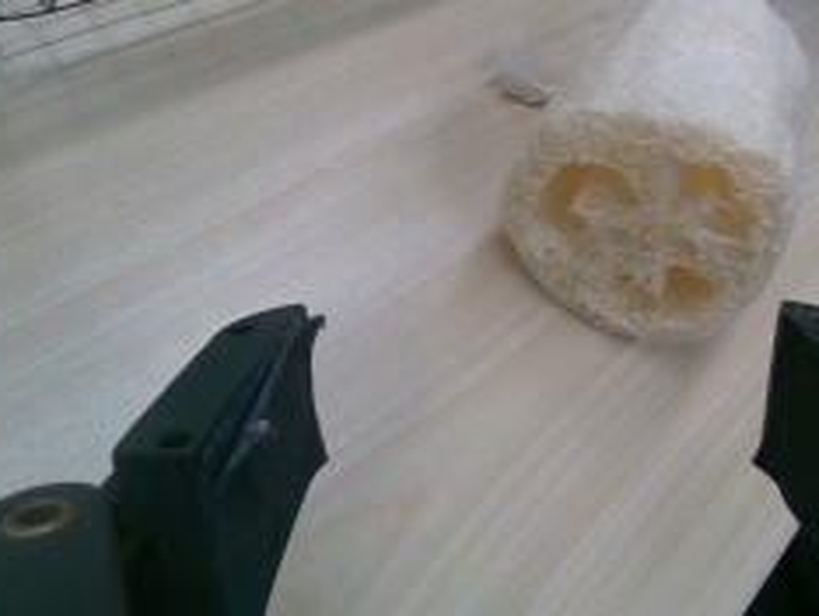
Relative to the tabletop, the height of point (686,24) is 6cm.
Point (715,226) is 5cm above the tabletop.
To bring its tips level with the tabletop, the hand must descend 6cm.
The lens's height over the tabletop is 16cm.
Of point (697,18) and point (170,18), point (697,18) is higher.
